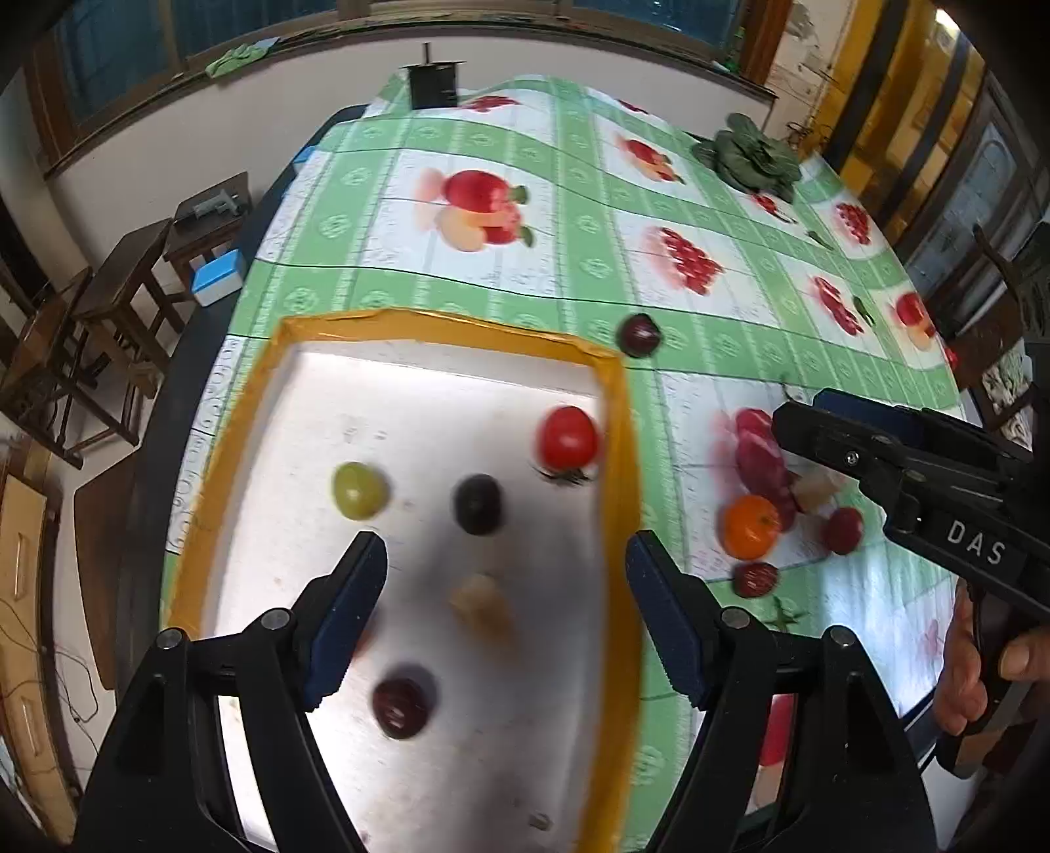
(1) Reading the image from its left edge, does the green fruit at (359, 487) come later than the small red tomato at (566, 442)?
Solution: no
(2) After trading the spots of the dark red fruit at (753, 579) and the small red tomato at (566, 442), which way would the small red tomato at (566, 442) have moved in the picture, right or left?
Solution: right
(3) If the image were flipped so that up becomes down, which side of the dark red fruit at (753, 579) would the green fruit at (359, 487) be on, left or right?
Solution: left
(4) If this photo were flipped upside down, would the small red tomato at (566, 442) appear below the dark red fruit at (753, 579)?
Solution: yes
